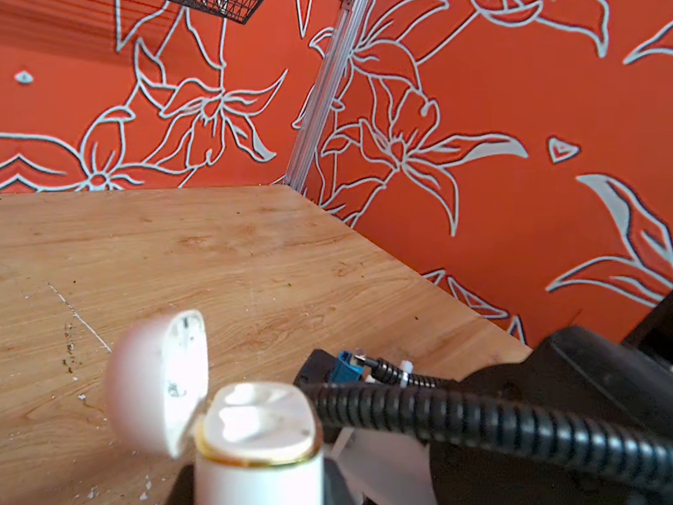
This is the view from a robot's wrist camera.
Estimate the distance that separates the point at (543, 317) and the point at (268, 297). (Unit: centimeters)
47.5 cm.

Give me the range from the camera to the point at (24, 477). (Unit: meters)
0.249 m.

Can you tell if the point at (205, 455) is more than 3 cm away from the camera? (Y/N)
Y.

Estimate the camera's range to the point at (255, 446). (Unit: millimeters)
68 mm.

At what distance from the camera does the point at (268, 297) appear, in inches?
21.3 in.

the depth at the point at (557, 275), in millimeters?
763 mm.

